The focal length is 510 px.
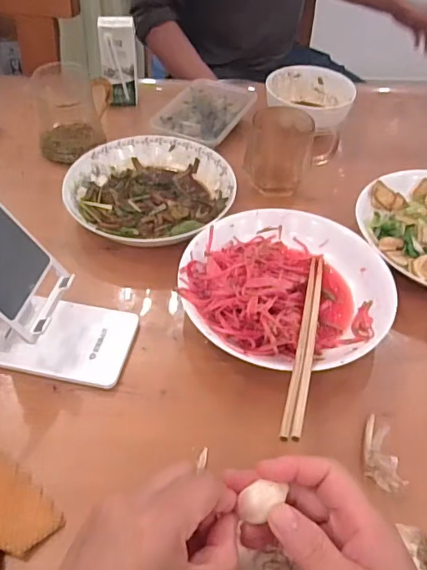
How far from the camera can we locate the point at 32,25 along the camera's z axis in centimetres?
78.3

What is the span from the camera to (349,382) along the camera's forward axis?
46.6cm

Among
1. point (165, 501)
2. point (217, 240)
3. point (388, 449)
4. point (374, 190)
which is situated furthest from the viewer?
point (374, 190)

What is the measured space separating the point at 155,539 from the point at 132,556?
0.49 inches

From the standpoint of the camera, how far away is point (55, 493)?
15.31 inches

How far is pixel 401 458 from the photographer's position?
1.373 ft

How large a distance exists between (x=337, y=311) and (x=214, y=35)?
0.819 m

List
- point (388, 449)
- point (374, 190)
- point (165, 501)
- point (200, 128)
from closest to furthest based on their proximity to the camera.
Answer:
point (165, 501)
point (388, 449)
point (374, 190)
point (200, 128)

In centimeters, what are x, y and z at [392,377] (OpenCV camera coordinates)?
(16.2, 8.3, 46.8)

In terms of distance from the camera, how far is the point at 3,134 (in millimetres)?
705

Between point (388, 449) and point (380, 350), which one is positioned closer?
point (388, 449)

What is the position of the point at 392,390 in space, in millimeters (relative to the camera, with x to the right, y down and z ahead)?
(158, 93, 459)

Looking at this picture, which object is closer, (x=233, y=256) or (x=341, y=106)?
(x=233, y=256)

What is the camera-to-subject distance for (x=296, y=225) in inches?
21.92

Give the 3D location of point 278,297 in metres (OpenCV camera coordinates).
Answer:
(0.060, 0.011, 0.471)

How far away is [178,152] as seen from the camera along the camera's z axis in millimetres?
649

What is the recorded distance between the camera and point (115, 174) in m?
0.638

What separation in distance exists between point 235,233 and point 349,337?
0.539 feet

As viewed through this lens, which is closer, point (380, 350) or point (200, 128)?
point (380, 350)

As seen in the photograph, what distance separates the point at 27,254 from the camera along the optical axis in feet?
1.423

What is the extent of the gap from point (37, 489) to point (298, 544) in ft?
0.687

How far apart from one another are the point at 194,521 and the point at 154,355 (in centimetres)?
22.4

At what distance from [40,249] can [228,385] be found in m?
0.204
